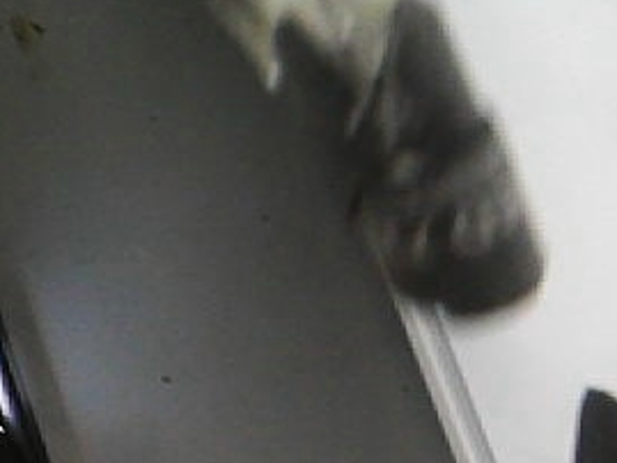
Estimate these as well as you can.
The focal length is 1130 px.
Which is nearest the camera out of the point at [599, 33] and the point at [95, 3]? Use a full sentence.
Looking at the point at [599, 33] and the point at [95, 3], what sits nearer the lens is the point at [599, 33].

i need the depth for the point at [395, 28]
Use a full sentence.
The point at [395, 28] has a depth from the camera of 17.3 cm.

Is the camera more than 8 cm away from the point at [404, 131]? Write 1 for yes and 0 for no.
1

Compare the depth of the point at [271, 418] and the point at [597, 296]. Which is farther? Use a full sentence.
Of the pair the point at [271, 418] and the point at [597, 296], the one farther out is the point at [271, 418].

